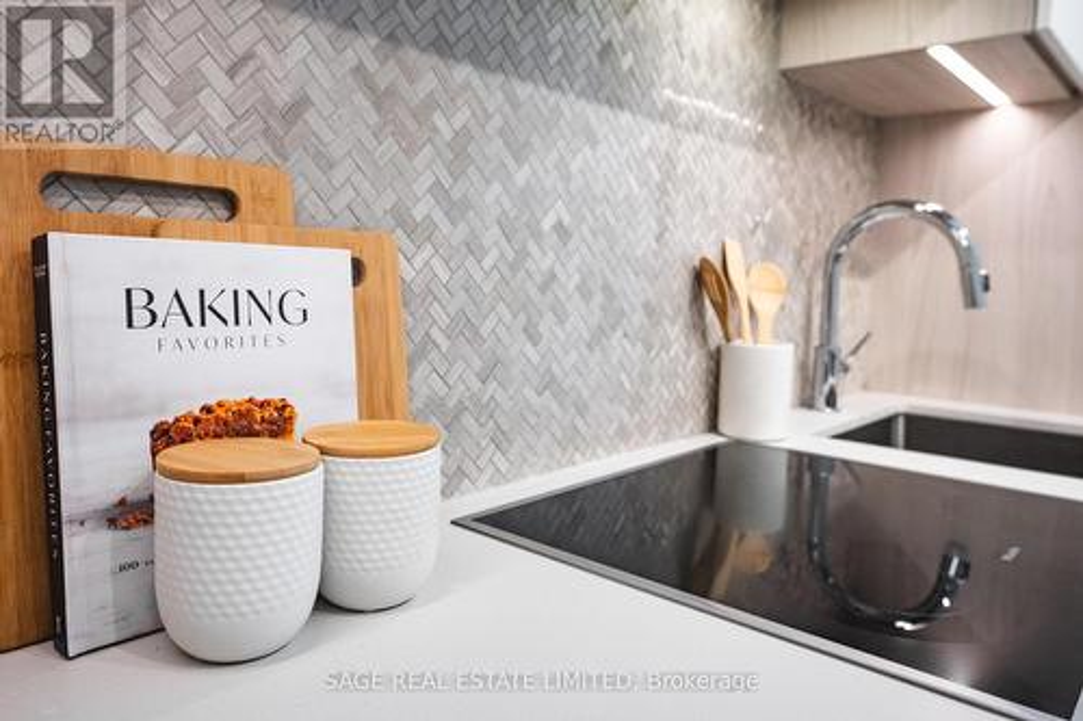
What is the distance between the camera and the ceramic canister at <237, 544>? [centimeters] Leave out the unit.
72.1
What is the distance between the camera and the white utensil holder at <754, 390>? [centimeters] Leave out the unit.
147.0
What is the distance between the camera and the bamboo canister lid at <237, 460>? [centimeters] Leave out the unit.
74.3
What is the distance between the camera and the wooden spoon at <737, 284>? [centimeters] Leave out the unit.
150.2
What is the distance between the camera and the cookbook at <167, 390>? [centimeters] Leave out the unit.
81.2
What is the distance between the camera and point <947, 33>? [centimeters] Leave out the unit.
141.1
